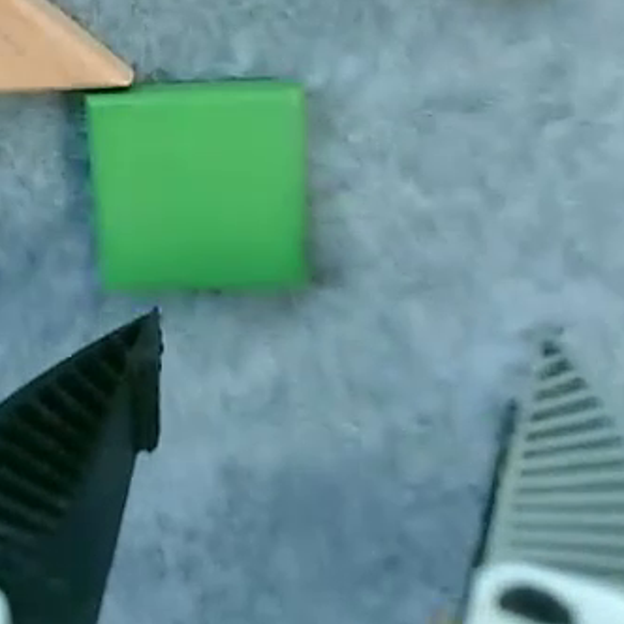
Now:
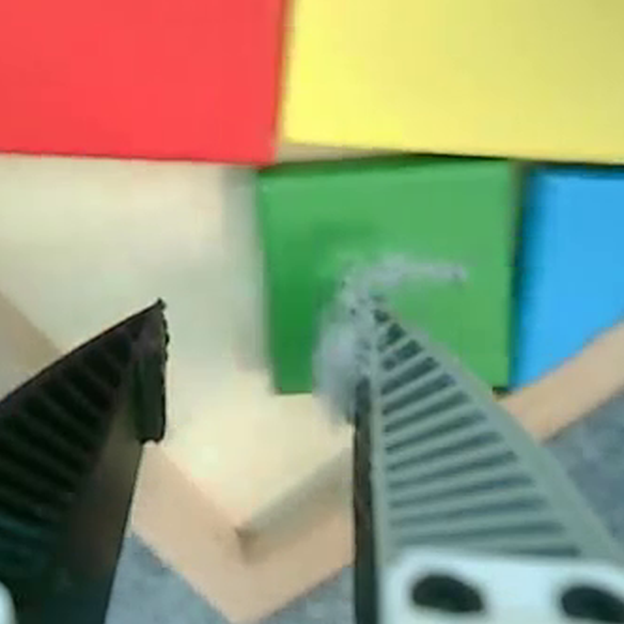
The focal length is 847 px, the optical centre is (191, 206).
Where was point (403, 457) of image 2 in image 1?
on the gripper
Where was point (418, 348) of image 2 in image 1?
on the gripper
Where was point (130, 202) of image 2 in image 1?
out of view
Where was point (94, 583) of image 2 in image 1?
on the gripper
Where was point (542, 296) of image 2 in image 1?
out of view
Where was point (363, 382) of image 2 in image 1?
on the gripper
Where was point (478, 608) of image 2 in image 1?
on the gripper
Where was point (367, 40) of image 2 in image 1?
out of view
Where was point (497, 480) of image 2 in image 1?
on the gripper
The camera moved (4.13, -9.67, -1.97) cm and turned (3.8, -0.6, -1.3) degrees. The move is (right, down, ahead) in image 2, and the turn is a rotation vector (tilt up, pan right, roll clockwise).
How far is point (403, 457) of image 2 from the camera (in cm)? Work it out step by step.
Match in image 1: it moves with the camera, so can't triangulate
Depth by eye ≈ 9.2 cm
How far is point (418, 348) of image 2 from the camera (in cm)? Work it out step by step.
Match in image 1: it moves with the camera, so can't triangulate
Depth by eye ≈ 11.0 cm
